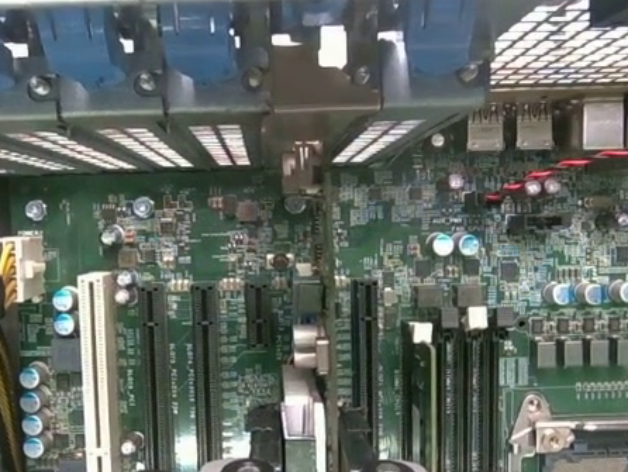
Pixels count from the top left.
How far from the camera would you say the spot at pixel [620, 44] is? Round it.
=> 14 cm.
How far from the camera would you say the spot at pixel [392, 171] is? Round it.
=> 22 cm.
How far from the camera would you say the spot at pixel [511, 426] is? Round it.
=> 22 cm.
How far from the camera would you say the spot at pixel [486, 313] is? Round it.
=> 20 cm.
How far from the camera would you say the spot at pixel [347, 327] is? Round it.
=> 21 cm.
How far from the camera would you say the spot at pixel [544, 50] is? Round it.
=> 15 cm.
